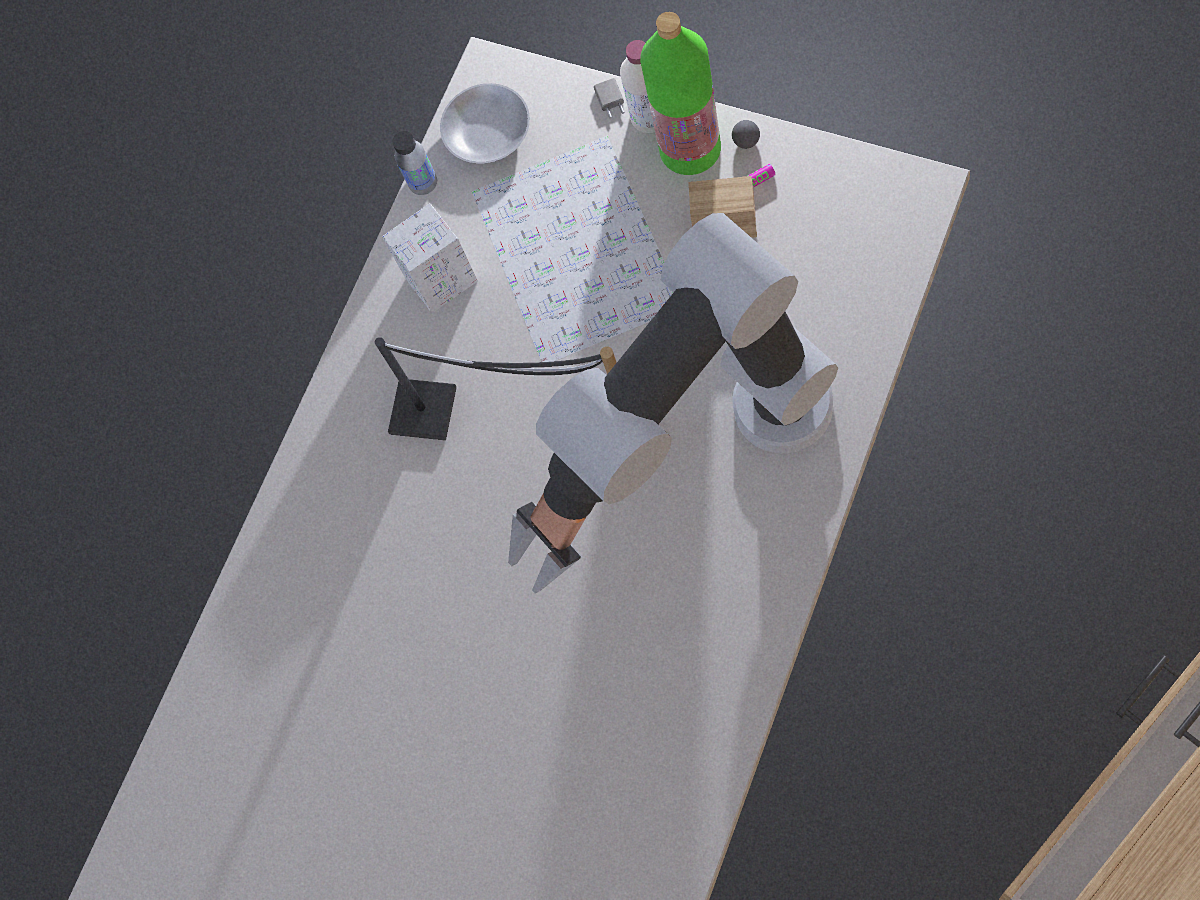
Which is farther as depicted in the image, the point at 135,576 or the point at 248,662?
the point at 135,576

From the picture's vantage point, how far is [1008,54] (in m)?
3.229

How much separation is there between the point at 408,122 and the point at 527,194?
973 millimetres

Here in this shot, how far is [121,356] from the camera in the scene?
10.723 ft

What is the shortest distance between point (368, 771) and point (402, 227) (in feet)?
2.355

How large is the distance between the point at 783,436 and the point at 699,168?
428 millimetres

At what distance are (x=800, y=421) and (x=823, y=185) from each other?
0.367 metres

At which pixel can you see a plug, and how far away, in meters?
(609, 95), 2.484 meters

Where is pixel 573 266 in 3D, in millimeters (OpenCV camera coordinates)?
(-37, -256, 2415)

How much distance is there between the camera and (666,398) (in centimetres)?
182.6

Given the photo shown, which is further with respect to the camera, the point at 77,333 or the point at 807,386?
the point at 77,333

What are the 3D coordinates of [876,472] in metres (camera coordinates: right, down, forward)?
(0.476, 0.039, 2.984)

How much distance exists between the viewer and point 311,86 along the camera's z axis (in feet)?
11.216

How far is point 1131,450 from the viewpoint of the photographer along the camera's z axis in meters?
2.935

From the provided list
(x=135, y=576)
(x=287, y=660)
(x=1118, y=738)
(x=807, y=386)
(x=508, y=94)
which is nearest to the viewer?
(x=807, y=386)

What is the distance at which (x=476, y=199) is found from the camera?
2.473 m

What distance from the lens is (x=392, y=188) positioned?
10.869ft

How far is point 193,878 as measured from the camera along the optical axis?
7.188ft
